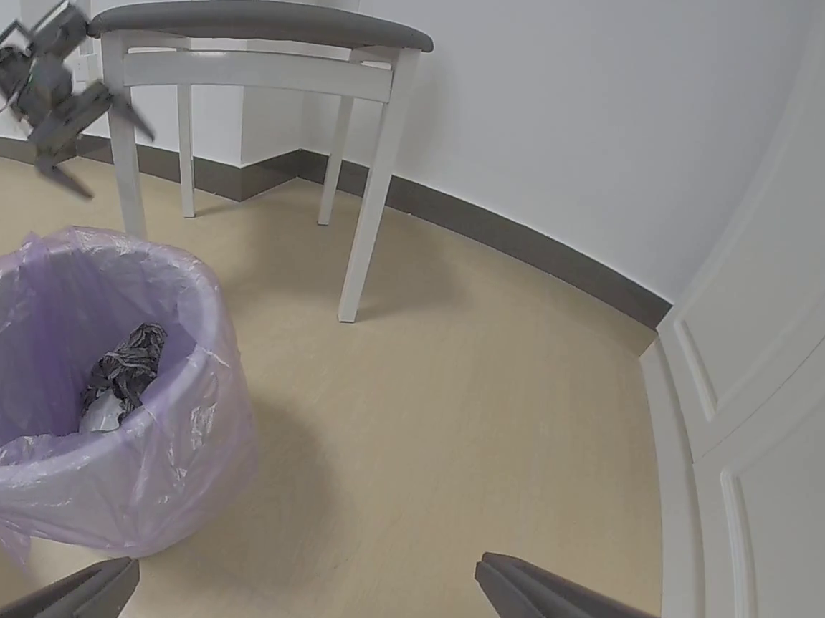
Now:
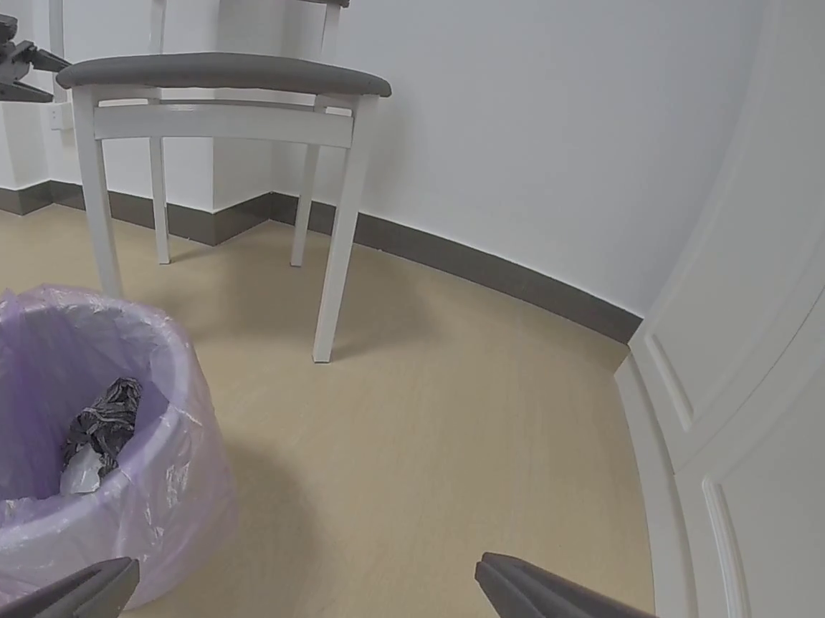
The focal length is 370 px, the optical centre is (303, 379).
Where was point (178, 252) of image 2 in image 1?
[203, 206]
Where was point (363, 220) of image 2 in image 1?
[395, 183]
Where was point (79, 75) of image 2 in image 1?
[109, 21]
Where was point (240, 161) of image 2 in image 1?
[270, 114]
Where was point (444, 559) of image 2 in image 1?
[459, 526]
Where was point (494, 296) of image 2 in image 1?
[524, 269]
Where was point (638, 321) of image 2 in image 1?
[667, 306]
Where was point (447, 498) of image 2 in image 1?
[465, 466]
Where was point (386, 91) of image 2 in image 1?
[428, 45]
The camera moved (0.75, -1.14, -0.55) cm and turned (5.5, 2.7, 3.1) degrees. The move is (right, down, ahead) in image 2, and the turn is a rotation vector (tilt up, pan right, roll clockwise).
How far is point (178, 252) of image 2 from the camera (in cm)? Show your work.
Same point in image 1: (203, 206)
Lens distortion: too large to triangulate
Depth ≈ 91.5 cm
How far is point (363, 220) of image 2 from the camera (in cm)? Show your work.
Same point in image 1: (395, 183)
Lens distortion: too large to triangulate
Depth ≈ 102.5 cm
